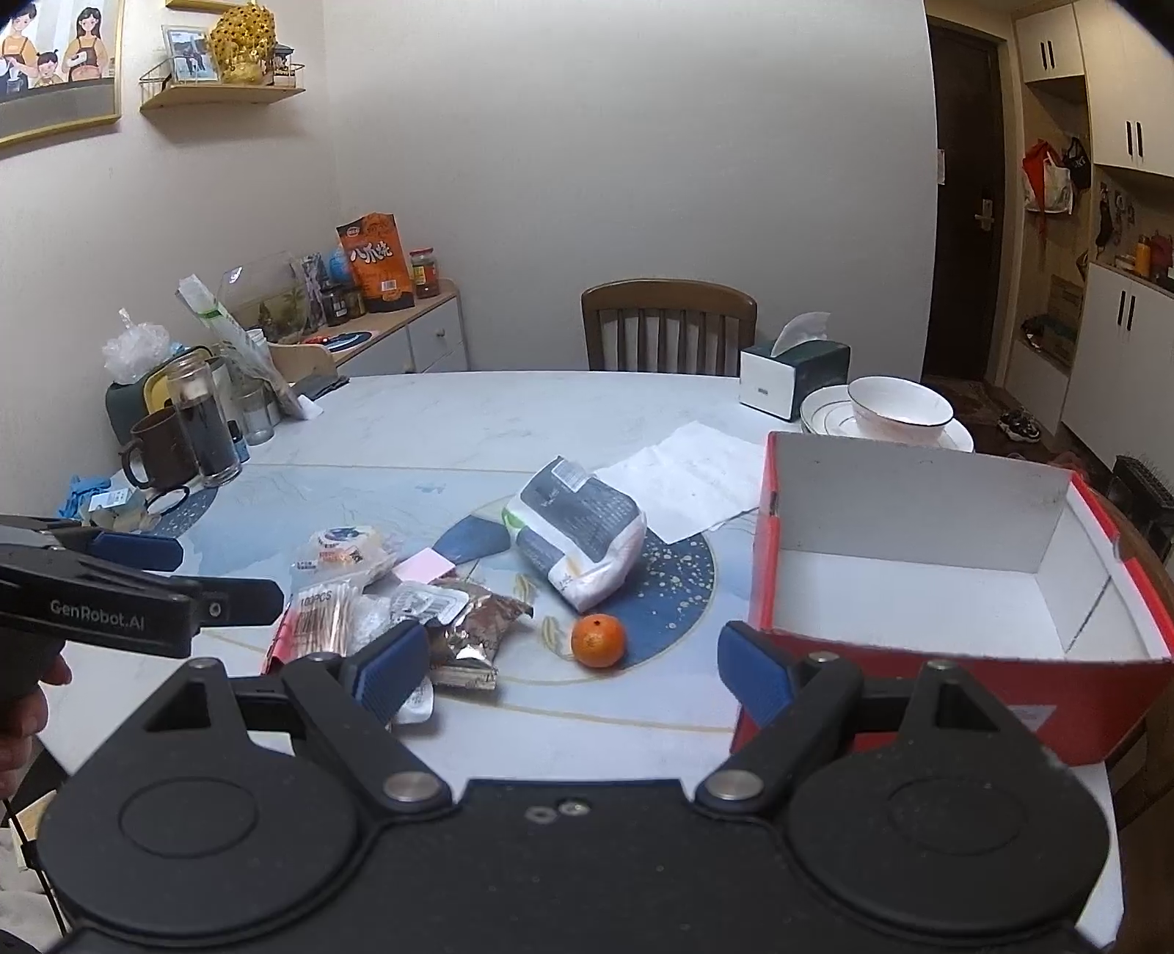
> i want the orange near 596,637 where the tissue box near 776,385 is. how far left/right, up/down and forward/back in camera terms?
232 mm right; 228 mm up; 285 mm forward
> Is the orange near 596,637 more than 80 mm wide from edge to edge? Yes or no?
no
